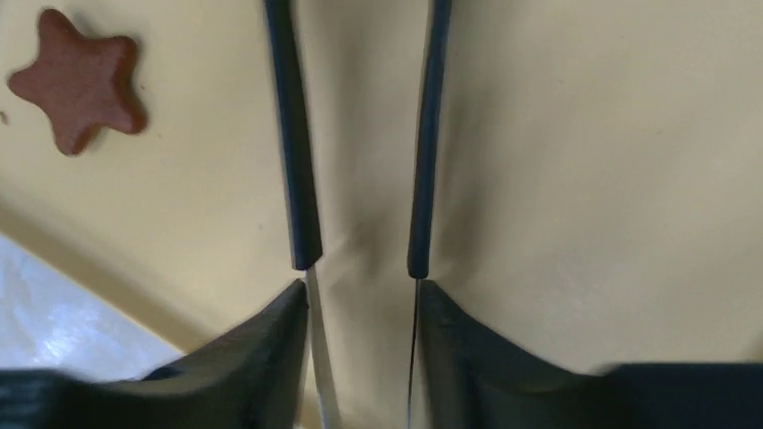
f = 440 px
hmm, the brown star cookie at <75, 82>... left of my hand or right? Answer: left
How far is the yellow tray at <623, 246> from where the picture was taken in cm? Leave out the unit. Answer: 14.3
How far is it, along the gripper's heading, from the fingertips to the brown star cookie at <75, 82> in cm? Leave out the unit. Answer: 6.2
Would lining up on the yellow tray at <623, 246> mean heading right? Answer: Yes.
